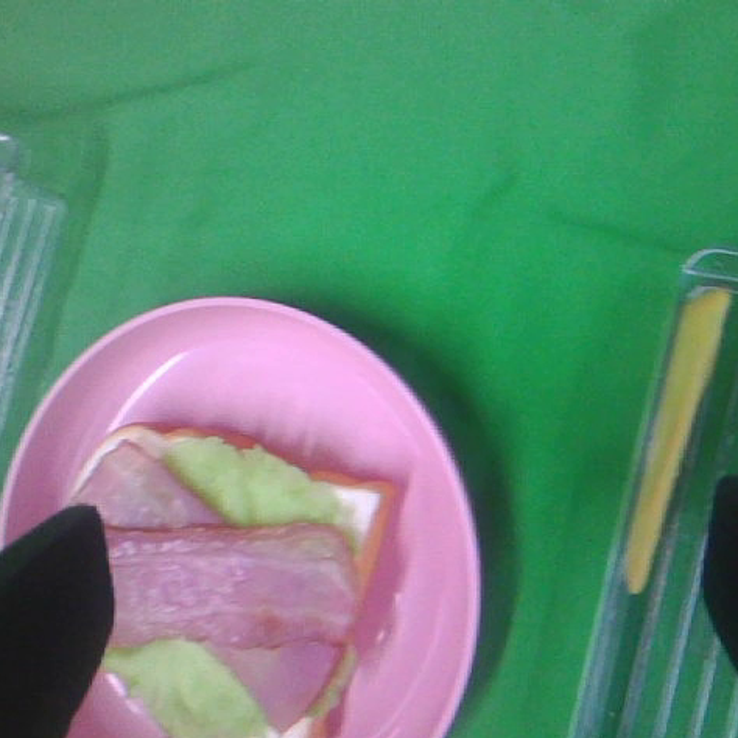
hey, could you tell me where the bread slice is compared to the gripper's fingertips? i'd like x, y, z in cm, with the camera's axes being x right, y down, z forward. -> (-1.0, 2.6, 16.9)
